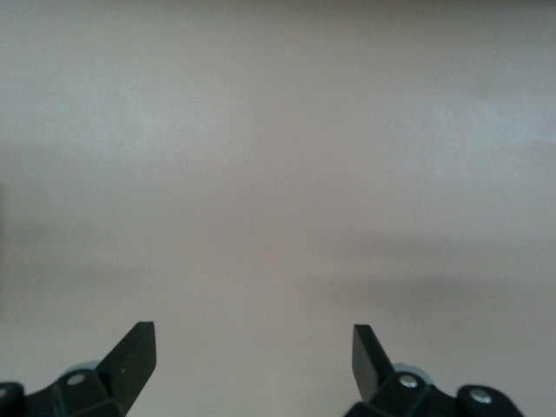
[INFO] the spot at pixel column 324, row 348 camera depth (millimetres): 572
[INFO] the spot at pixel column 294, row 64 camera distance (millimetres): 515
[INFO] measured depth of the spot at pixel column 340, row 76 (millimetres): 517
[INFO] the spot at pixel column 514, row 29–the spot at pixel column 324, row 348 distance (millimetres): 588
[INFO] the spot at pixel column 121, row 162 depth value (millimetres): 534
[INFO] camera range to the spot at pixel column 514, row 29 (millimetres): 508
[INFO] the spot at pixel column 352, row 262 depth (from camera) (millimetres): 553
